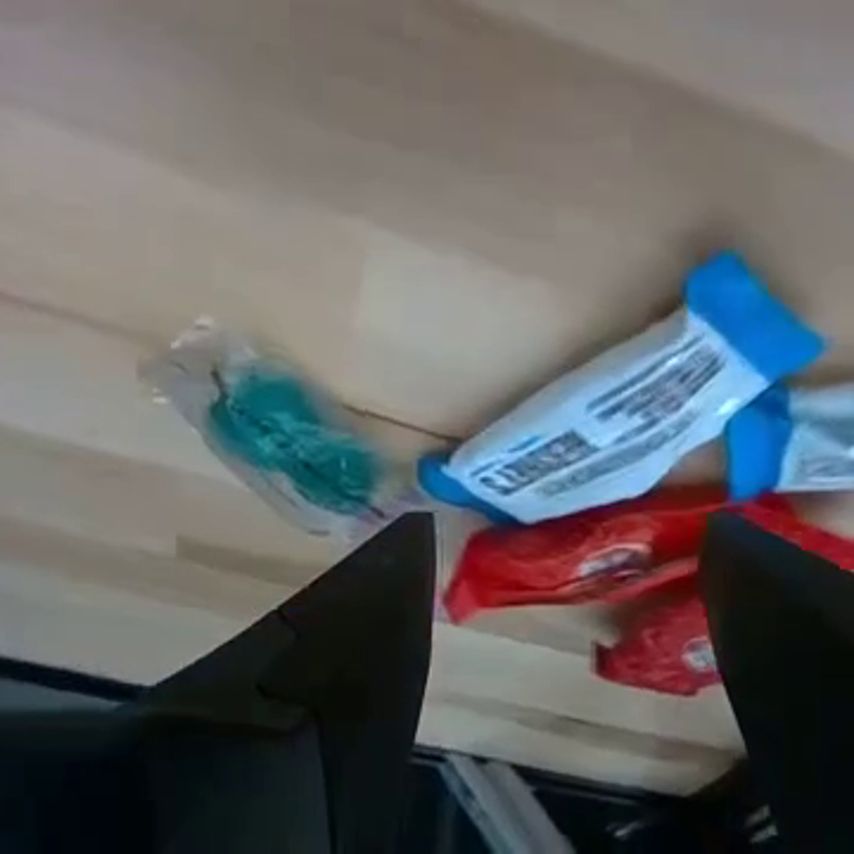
The lateral correction needed for the teal twist near (283, 428) is to the left.
Measured against the claw, the blue-and-white bar near (625, 416) lies right.
